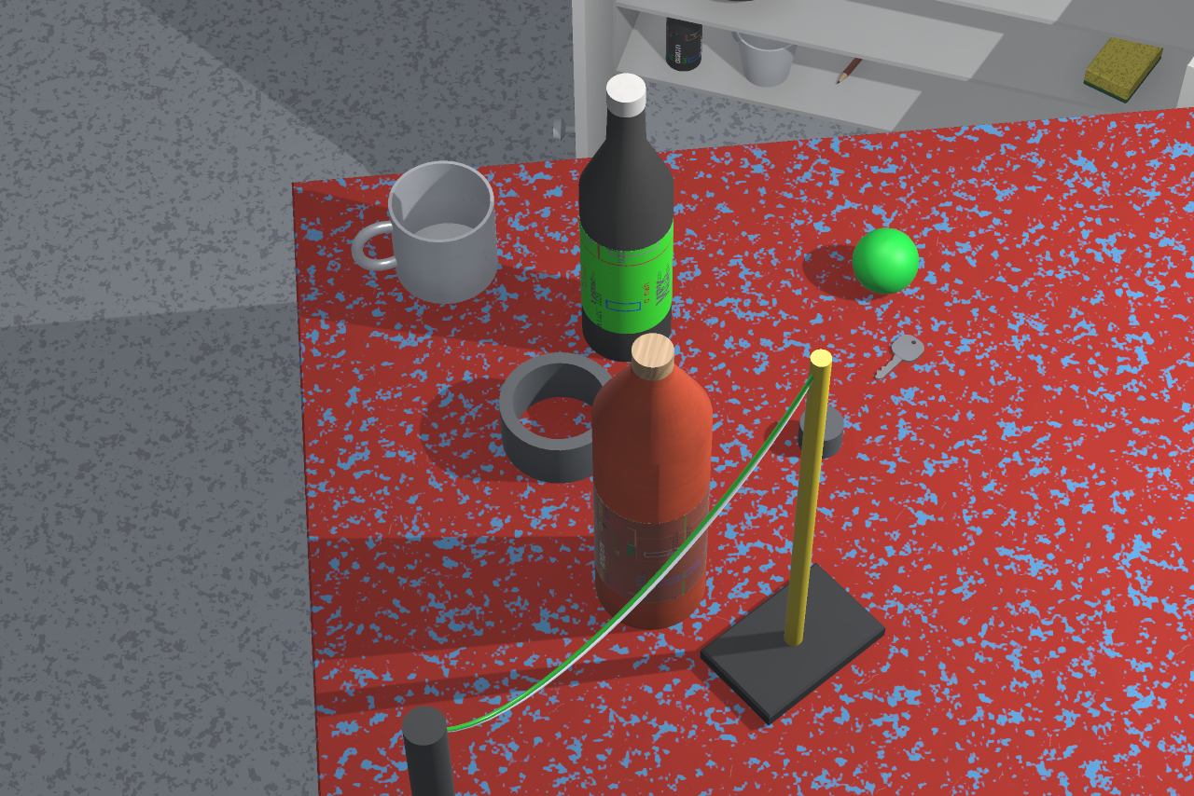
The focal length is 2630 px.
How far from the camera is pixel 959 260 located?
2.28 meters

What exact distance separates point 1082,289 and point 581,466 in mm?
472

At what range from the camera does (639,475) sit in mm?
1888

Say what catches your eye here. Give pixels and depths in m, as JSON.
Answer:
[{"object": "key", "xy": [902, 353], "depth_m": 2.214}, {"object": "ball", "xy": [885, 261], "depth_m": 2.212}]

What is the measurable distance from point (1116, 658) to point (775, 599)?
0.880 ft

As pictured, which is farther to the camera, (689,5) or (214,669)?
(689,5)

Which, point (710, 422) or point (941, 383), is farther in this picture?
point (941, 383)

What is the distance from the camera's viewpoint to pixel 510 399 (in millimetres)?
2136

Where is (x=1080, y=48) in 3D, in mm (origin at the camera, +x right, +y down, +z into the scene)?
(638, -462, 3462)

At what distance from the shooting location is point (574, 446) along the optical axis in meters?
2.11

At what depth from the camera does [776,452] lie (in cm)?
216.1

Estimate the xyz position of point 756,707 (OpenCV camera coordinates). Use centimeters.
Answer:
(12.3, 23.8, 201.0)

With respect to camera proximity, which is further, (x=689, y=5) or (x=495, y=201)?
(x=689, y=5)

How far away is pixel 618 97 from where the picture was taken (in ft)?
6.52

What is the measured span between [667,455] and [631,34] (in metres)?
1.88

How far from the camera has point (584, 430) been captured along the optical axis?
85.67 inches

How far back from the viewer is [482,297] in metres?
2.26

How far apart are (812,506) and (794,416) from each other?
0.31 metres
